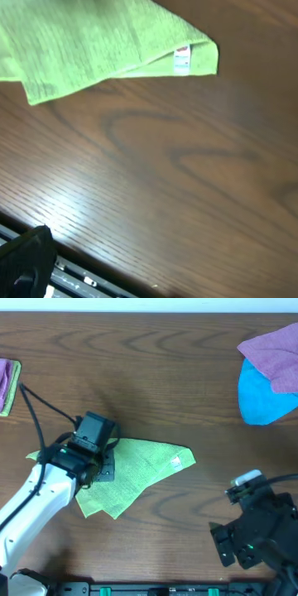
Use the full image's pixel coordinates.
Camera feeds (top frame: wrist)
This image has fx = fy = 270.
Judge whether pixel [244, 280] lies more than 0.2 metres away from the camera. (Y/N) Y.
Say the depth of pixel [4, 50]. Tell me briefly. That's 0.392 metres.
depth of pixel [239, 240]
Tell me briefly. Approximately 0.316 metres.
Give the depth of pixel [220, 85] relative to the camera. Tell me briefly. It's roughly 0.346 metres from the lens.
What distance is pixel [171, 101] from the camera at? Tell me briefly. Roughly 0.352 metres.
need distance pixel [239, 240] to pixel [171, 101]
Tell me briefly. About 0.195 metres, straight-line.
